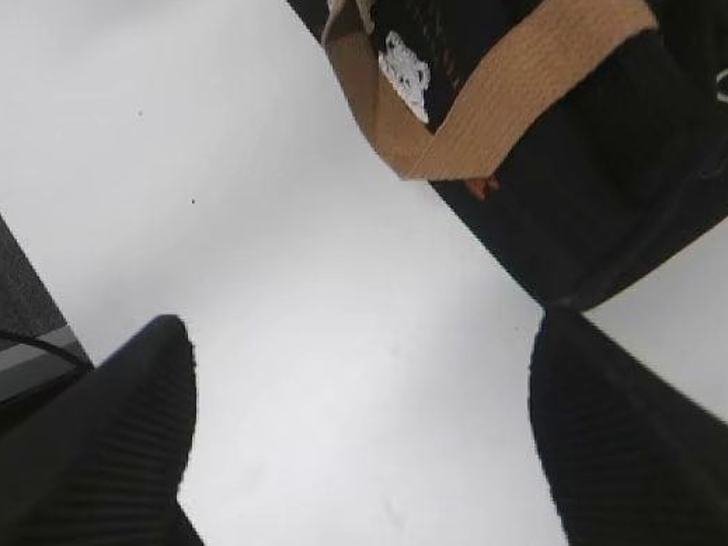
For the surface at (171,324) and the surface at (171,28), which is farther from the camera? the surface at (171,28)
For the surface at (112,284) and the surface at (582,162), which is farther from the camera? the surface at (112,284)
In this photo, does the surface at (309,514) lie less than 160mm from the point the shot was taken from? no
